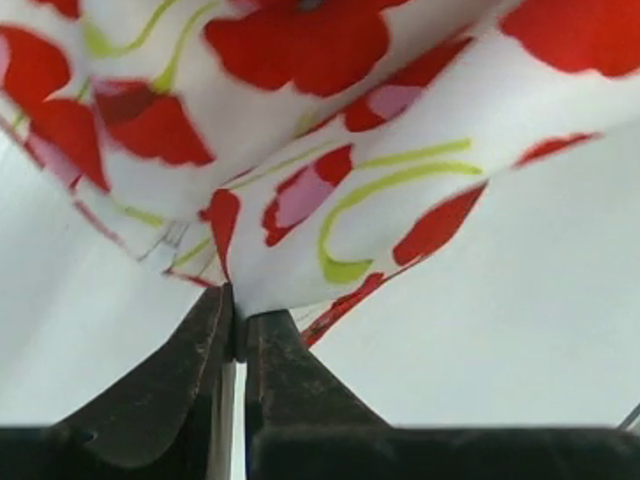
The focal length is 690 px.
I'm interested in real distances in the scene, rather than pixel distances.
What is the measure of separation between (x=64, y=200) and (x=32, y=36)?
52 mm

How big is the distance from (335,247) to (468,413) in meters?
0.18

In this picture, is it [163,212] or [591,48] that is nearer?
[591,48]

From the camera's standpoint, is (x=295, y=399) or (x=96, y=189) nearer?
(x=295, y=399)

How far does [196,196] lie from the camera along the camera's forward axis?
208 mm

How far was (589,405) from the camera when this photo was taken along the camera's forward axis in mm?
307

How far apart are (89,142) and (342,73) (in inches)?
3.11

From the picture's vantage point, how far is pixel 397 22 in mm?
181

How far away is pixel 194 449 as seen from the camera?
7.6 cm

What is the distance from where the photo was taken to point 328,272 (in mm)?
134

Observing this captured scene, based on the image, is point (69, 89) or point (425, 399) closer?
point (69, 89)

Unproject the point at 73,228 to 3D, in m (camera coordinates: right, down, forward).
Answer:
(-0.080, -0.004, 0.218)

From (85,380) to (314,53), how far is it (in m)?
0.14

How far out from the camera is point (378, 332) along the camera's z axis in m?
0.26

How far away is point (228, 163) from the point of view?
201mm

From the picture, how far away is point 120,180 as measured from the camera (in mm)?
206

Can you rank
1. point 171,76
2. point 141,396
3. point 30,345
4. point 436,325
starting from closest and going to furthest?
1. point 141,396
2. point 171,76
3. point 30,345
4. point 436,325

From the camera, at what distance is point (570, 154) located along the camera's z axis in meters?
0.26

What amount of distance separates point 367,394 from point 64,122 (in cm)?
15.3

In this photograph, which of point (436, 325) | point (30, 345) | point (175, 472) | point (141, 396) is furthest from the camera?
point (436, 325)

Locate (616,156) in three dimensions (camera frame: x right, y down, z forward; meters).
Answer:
(0.109, -0.031, 0.260)

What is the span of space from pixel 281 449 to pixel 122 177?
18.0cm

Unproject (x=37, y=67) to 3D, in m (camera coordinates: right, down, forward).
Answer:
(-0.081, -0.050, 0.192)
